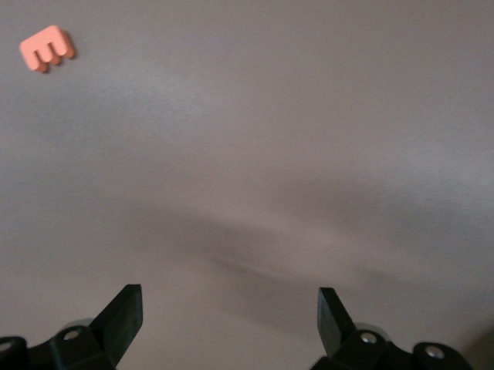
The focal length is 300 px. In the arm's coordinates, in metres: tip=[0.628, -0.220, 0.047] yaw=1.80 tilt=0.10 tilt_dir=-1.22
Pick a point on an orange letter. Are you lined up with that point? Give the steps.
Orange letter: at (50, 44)
Spot straight below the gripper: (242, 266)
Offset right in the picture ≈ -0.130 m
Offset up in the picture ≈ 0.160 m
Picture right, in the arm's axes = (cos(yaw), sin(yaw)) = (cos(1.80), sin(1.80)) = (-0.227, 0.974)
Picture up, in the arm's axes = (-sin(yaw), cos(yaw)) = (-0.974, -0.227)
Move = offset right × picture right + offset up × picture up = -0.130 × (-0.227, 0.974) + 0.160 × (-0.974, -0.227) = (-0.126, -0.163) m
Target = tip + move = (0.628, -0.220) + (-0.126, -0.163) = (0.502, -0.383) m
Distance to move = √((-0.126)² + (-0.163)²) = 0.206 m
Lined up (within 0.02 m)? 0.206 ≥ 0.02, so no
